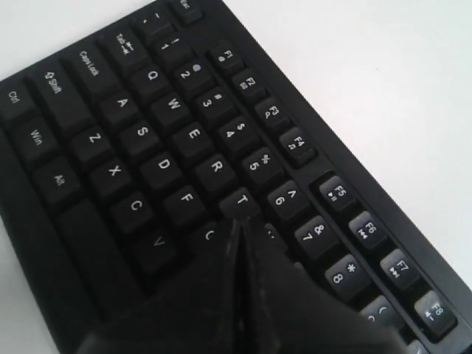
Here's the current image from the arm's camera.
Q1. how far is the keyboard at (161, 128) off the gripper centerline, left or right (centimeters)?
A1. 3.5 centimeters to the left

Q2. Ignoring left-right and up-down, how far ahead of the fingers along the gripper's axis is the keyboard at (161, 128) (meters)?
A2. about 0.060 meters

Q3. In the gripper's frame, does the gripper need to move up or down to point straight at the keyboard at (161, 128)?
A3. up

